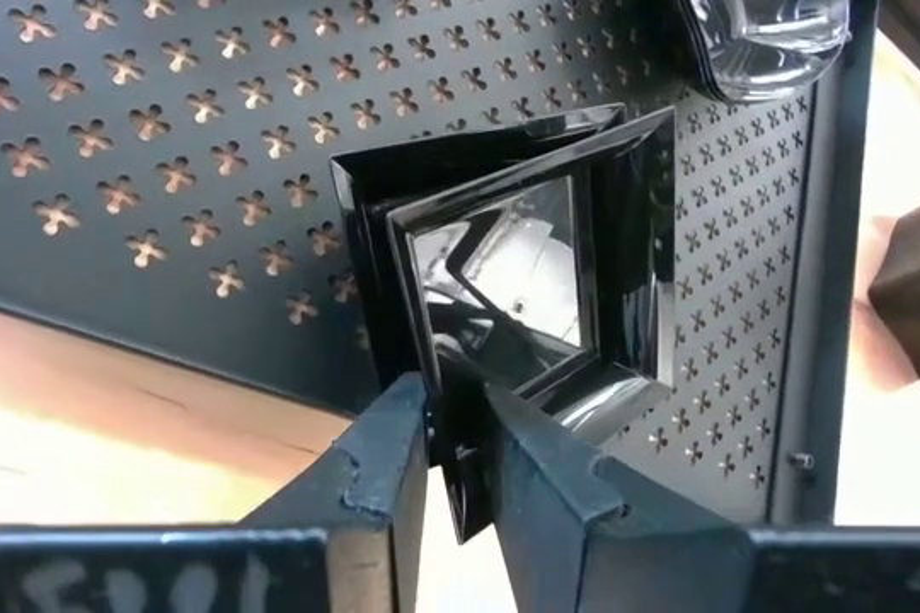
In the pointing direction, the distance still to close between the jaws and the perforated tray at (106, 154) is 11mm.
Pointing the fingers straight at the perforated tray at (106, 154) calls for a shift of 66mm to the left and 48mm up.
